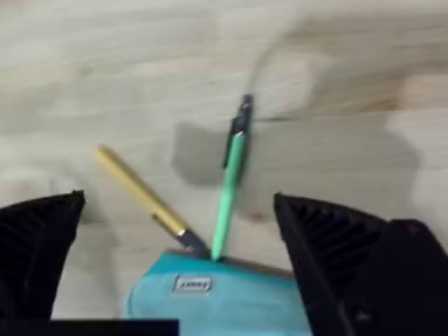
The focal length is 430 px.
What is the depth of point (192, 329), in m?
0.318
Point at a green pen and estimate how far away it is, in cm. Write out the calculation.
Position in the image: (242, 121)
Opposite edges: (217, 258), (245, 95)
Size in the image = √((245 - 217)² + (258 - 95)²) = 165 px
Actual size ≈ 14.5 cm
Depth = focal length · actual size / size in the image = 430 · 14.5 / 165 = 37.8 cm
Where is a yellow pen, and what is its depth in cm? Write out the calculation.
Position in the image: (166, 217)
Opposite edges: (97, 148), (205, 256)
Size in the image = √((205 - 97)² + (256 - 148)²) = 153 px
Actual size ≈ 14.2 cm
Depth = focal length · actual size / size in the image = 430 · 14.2 / 153 = 39.9 cm
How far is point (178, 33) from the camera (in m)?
0.370
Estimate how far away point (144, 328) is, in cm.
10.5
